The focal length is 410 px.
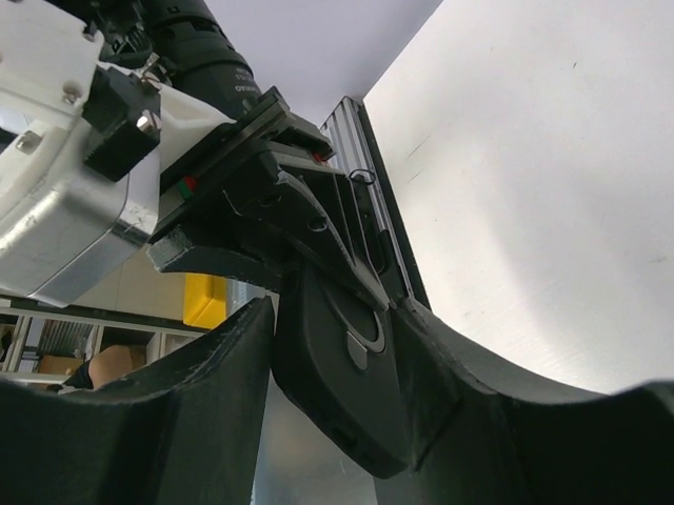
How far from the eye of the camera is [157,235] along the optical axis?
0.156 meters

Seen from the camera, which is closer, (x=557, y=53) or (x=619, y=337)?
(x=619, y=337)

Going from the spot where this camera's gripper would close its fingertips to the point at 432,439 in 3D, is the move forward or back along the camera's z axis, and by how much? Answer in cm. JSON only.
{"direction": "back", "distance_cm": 5.9}

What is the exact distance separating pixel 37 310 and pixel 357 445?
2.698 m

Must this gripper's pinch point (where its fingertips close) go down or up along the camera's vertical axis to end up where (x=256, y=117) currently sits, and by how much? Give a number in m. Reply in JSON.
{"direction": "up", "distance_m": 0.068}

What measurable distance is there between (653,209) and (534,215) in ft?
0.339

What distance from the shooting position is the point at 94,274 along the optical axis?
0.110 metres

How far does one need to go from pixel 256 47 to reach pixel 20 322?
93.92 inches

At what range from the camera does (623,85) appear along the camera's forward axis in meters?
0.378

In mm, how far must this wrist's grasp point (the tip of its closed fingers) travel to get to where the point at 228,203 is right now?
61

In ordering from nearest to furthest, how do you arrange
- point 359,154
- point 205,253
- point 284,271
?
point 205,253
point 284,271
point 359,154

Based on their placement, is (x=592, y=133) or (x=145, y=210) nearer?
(x=145, y=210)

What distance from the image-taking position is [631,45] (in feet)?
1.252

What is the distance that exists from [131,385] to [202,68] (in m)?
0.150

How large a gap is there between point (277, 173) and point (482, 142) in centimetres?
41.9

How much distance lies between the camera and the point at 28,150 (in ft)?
0.302

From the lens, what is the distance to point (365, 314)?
0.698ft

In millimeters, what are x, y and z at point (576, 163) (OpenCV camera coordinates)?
(233, -90, 397)

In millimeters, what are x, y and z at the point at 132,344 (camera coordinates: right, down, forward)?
(-1320, 568, 2601)

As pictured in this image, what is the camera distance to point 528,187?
1.425 ft

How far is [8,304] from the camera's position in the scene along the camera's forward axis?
218.1 centimetres

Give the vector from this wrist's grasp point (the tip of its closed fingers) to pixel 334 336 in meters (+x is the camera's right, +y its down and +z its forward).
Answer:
(0.000, 0.015, 0.019)

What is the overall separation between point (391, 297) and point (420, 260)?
6.8 centimetres

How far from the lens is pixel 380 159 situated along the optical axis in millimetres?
679

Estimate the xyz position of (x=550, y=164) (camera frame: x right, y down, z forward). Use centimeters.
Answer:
(21.8, -9.4, 42.0)

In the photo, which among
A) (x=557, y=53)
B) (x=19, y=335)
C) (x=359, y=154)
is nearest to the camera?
(x=557, y=53)

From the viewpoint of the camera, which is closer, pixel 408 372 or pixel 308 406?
pixel 408 372
